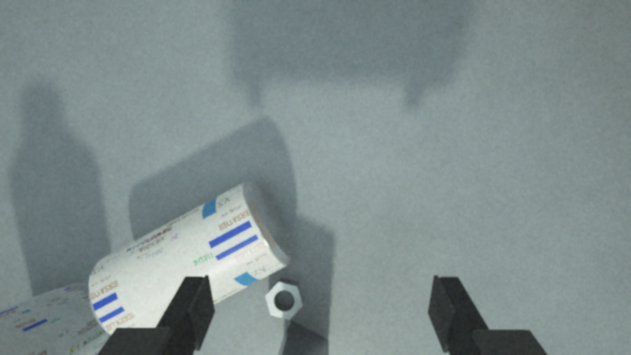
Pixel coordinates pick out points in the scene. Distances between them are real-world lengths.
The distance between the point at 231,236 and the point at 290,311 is 8.8 centimeters.
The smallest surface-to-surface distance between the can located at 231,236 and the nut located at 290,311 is 1.5 centimeters.
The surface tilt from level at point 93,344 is 90 degrees.
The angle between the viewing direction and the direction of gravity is 4 degrees.
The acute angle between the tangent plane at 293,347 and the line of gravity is 0 degrees.
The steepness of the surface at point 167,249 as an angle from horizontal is 26 degrees.
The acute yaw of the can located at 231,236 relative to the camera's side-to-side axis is 28 degrees.
